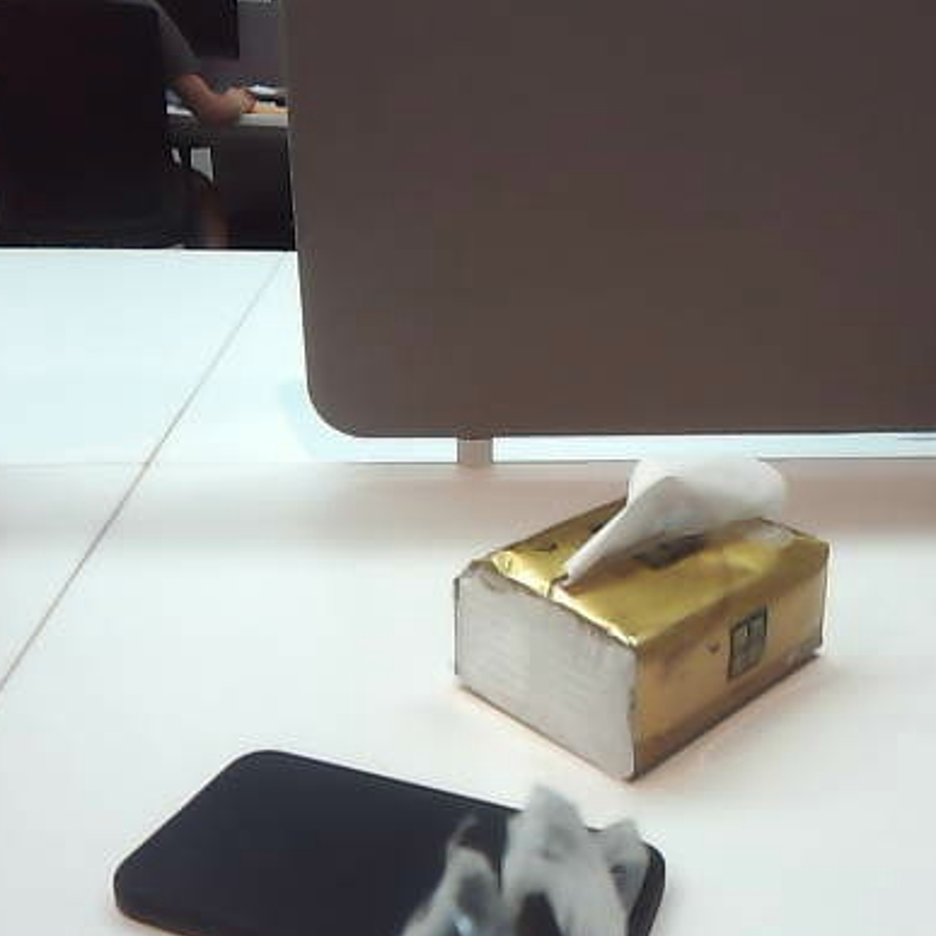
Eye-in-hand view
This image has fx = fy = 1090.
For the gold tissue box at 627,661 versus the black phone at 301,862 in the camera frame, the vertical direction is up.
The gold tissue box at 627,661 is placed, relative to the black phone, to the right in this shot.
